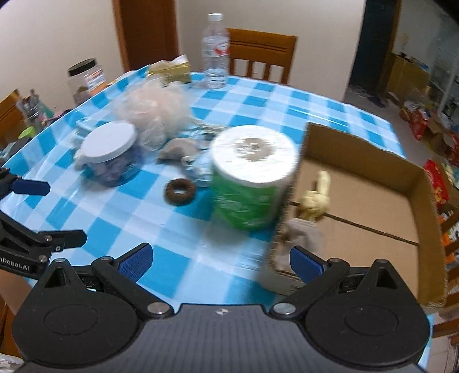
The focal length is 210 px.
The breadth of the brown scrunchie @ (180,191) is about 0.049 metres.
Weighing the grey cloth @ (304,232) against the black-lidded jar @ (86,76) for camera distance, the nearer is the grey cloth.
Measured in 3D, the distance from the yellow knotted cloth @ (314,196) to the black-lidded jar @ (86,76) is 0.641 metres.
From the viewpoint of this photo, the tissue pack @ (172,69) is 0.541 metres away.
